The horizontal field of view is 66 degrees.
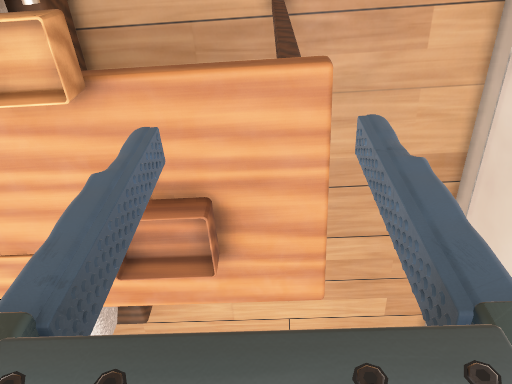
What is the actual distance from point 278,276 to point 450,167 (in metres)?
1.036

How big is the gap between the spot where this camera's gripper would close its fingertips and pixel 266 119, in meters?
0.337

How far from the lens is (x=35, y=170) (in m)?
0.542

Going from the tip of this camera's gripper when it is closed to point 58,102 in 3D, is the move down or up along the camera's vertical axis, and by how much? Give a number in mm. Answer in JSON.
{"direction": "up", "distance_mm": 76}

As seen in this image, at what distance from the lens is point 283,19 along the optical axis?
32.61 inches

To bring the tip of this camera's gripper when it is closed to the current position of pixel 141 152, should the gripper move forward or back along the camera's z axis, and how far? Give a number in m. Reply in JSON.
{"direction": "back", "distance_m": 0.022}

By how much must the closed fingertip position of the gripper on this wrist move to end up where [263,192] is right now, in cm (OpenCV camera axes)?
(1.0, 2.3, 38.8)

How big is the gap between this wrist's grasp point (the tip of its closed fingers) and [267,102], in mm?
329

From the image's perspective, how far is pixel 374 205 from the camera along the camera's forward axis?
4.946 ft

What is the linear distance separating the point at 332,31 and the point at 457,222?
119.0 cm

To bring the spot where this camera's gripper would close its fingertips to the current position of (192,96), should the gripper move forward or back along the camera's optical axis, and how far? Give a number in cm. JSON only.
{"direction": "forward", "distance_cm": 31.5}

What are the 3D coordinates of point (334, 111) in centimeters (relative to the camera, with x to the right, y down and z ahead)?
(25.8, -26.5, 130.7)

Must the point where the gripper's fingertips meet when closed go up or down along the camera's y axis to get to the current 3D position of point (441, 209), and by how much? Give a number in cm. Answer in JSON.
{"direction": "down", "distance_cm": 2.7}

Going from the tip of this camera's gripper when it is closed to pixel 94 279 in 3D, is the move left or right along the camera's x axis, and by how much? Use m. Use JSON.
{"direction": "left", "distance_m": 0.041}

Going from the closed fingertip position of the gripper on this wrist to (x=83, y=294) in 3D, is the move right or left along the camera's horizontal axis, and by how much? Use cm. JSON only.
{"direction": "left", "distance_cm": 4.2}

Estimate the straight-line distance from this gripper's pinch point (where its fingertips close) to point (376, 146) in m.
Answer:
0.051

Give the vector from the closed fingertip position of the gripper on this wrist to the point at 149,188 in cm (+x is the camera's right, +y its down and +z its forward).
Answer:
(-4.1, 2.1, -1.8)

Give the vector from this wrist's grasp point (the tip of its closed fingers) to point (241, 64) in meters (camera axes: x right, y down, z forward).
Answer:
(-0.018, -0.130, 0.308)

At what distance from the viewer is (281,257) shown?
24.42 inches

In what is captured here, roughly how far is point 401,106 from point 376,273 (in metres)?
0.747
